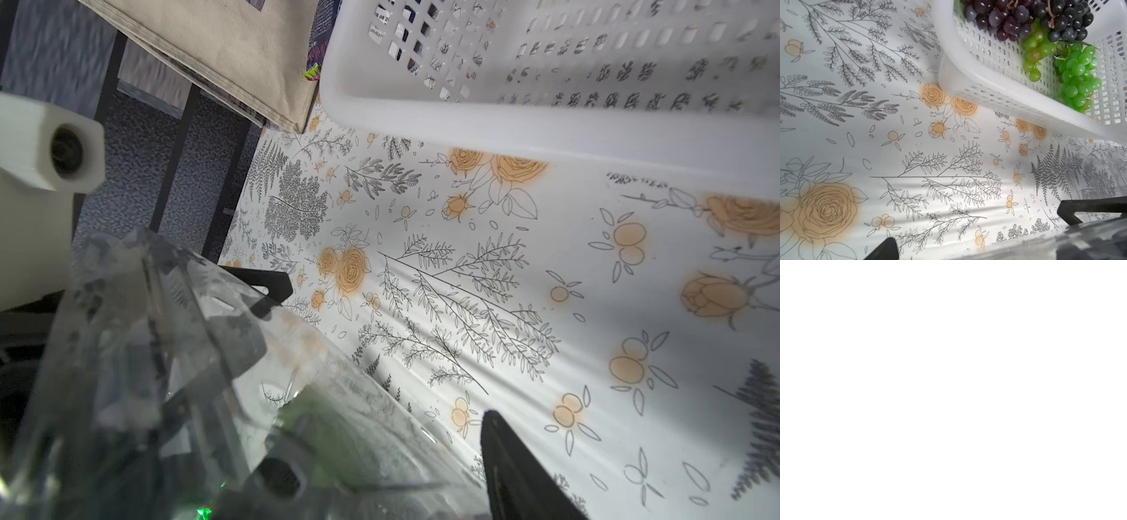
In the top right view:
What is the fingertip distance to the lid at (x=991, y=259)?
6 in

